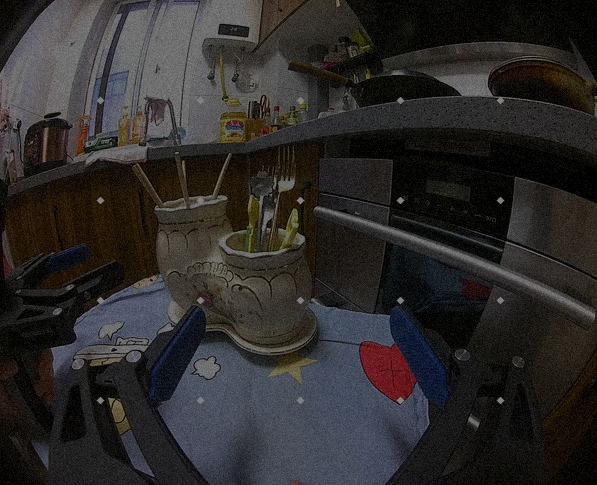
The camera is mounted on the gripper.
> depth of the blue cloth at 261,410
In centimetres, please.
about 15 cm
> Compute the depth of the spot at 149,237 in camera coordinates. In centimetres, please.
about 74 cm
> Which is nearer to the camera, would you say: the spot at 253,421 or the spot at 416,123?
the spot at 253,421
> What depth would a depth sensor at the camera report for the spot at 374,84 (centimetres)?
about 46 cm
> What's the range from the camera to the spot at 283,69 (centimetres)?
about 106 cm
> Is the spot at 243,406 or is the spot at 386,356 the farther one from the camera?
the spot at 386,356
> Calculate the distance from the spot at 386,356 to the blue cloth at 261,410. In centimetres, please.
about 14 cm
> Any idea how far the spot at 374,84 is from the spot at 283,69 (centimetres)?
about 91 cm
